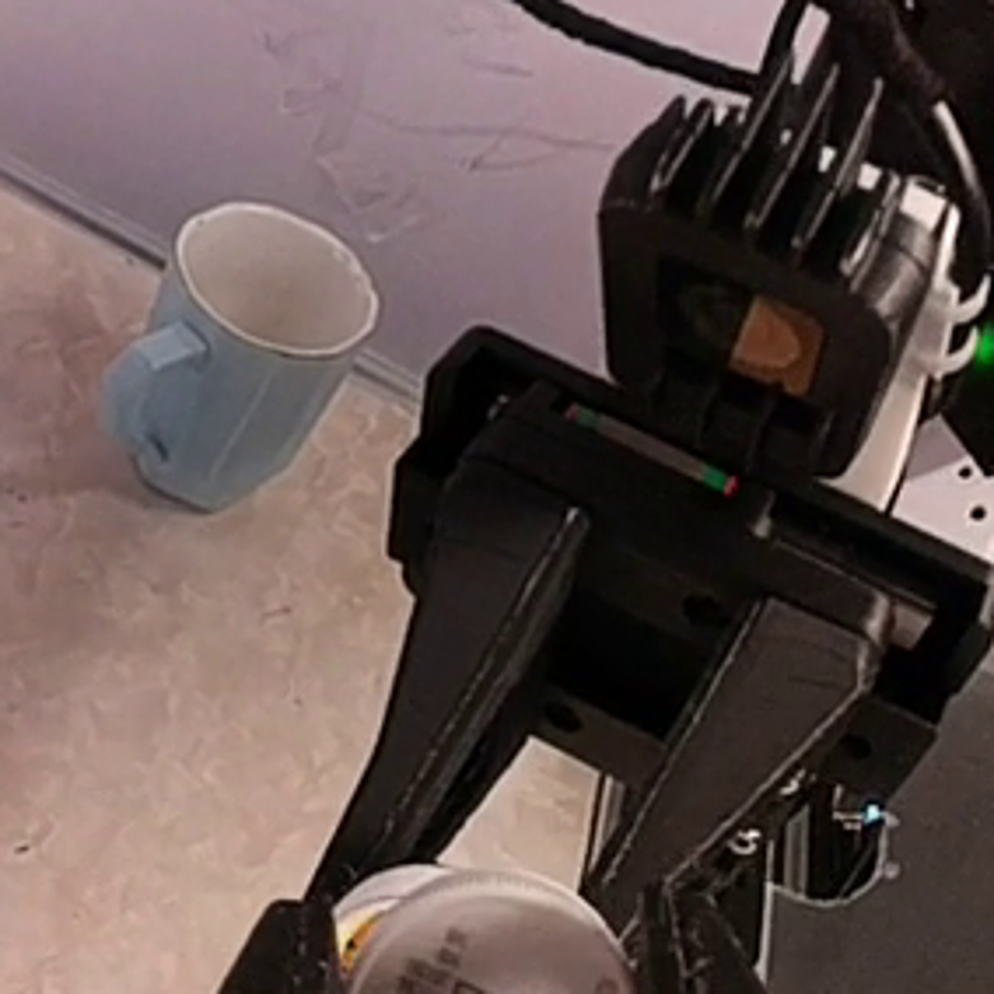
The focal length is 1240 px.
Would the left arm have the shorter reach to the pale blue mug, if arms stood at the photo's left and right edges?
Yes

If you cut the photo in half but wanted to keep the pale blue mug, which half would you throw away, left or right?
Right

